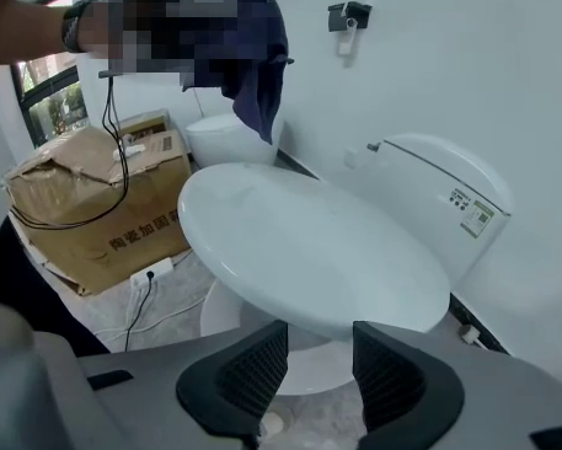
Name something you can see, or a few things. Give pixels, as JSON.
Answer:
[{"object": "smooth oval lid", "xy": [305, 240]}]

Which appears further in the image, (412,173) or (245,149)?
(245,149)

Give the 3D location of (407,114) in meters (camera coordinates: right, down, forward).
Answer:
(0.477, -0.448, 0.562)

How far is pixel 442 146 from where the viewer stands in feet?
0.99

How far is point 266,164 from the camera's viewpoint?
1313 mm

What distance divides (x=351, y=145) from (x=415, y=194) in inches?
24.56

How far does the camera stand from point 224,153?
115.8 cm

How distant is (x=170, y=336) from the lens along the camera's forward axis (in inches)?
24.39

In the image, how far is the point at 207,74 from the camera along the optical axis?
0.568ft

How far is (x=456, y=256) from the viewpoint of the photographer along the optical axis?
0.30 meters

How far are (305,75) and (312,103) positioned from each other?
0.651ft

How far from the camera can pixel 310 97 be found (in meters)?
1.04

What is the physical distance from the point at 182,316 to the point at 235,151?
3.149 ft

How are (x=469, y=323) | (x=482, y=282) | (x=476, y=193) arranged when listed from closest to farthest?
(x=476, y=193), (x=482, y=282), (x=469, y=323)

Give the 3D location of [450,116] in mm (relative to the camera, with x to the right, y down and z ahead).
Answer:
(551, -386, 414)

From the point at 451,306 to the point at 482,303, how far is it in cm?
14.8

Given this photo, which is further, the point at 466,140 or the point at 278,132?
the point at 278,132

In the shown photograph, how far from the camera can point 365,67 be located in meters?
0.63
